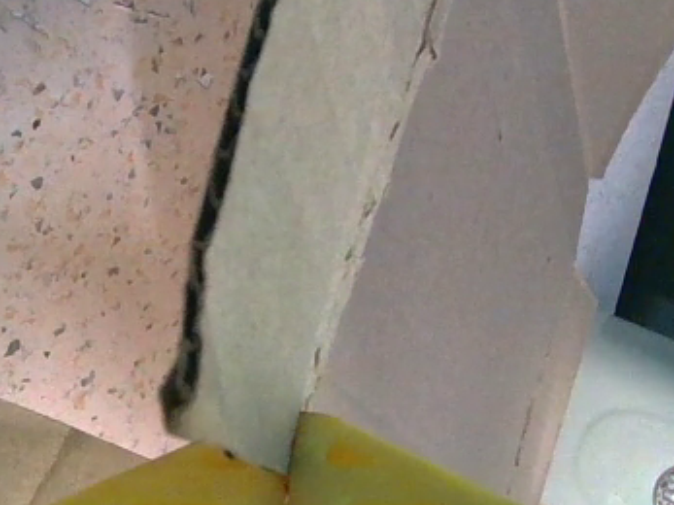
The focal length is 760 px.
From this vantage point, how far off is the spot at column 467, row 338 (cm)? 33.5 centimeters from the camera.
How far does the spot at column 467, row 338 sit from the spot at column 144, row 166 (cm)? Roughly 19.9 centimeters.
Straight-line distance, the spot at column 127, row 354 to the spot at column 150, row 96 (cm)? I get 6.9 centimeters.
